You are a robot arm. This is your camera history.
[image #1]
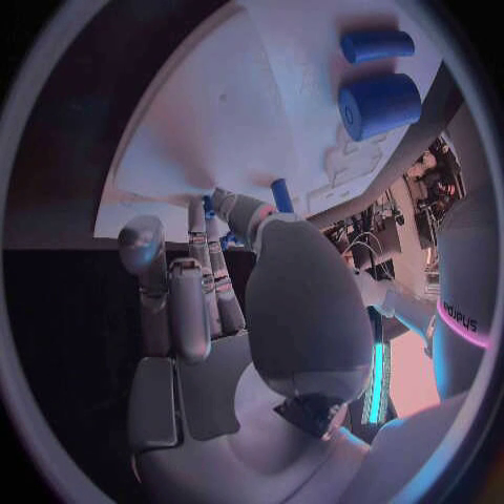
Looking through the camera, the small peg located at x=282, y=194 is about 13 centimeters away.
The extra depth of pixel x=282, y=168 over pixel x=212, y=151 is 5 centimeters.
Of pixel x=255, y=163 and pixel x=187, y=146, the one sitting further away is pixel x=255, y=163.
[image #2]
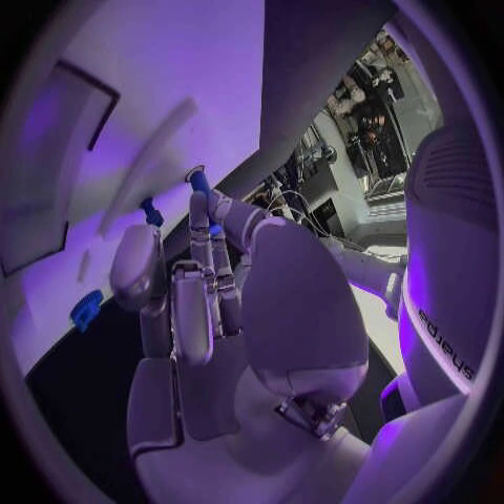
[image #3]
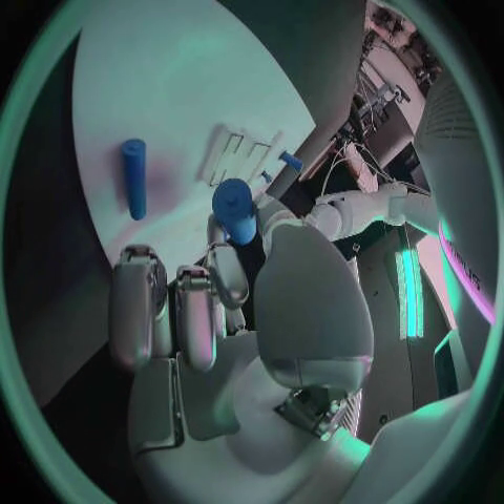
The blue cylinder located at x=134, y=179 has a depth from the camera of 6 centimeters.
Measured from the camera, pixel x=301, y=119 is 19 centimeters away.
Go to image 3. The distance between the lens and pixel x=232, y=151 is 13 centimeters.
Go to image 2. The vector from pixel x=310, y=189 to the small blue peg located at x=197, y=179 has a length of 155 centimeters.
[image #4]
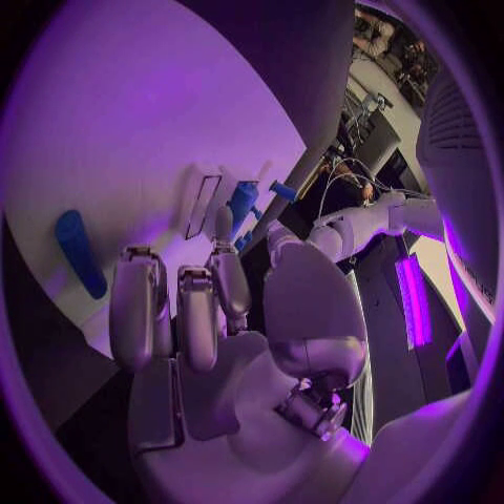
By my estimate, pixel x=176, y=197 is 9 centimeters from the camera.
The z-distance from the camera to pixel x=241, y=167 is 14 centimeters.
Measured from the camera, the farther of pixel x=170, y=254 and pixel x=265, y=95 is pixel x=170, y=254.
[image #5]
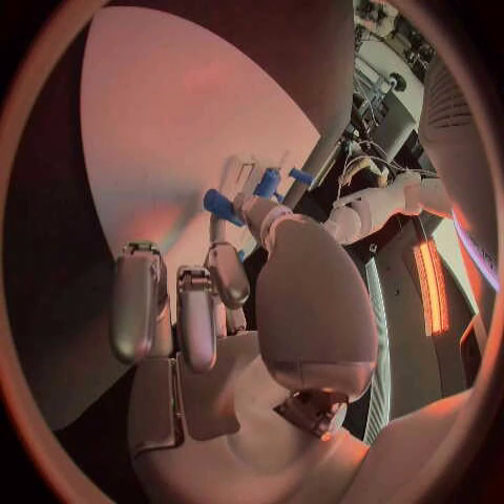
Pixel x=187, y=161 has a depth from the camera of 9 centimeters.
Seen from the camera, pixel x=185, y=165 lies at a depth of 9 centimeters.
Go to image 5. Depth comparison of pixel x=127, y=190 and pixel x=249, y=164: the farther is pixel x=249, y=164.
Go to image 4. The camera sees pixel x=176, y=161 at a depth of 7 centimeters.
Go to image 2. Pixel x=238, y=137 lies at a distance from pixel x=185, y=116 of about 8 centimeters.
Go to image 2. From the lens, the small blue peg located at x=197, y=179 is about 11 centimeters away.
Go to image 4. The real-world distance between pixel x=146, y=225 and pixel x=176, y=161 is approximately 4 centimeters.
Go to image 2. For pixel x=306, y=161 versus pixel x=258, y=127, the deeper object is pixel x=306, y=161.
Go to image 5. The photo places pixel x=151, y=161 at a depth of 7 centimeters.
